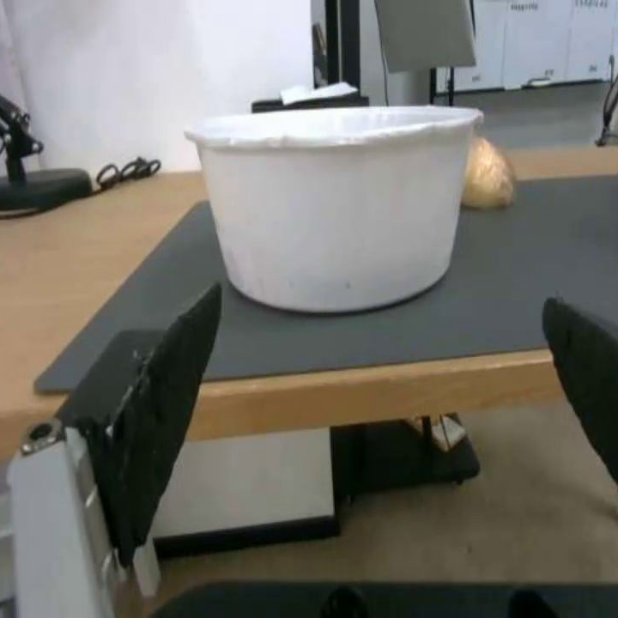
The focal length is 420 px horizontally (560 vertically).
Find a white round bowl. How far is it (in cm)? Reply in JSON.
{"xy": [335, 207], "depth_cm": 25.6}
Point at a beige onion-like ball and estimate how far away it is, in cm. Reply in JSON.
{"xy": [486, 176], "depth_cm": 48.4}
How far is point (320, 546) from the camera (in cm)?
111.2
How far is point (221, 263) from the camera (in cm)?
39.0
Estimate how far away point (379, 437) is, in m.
1.324
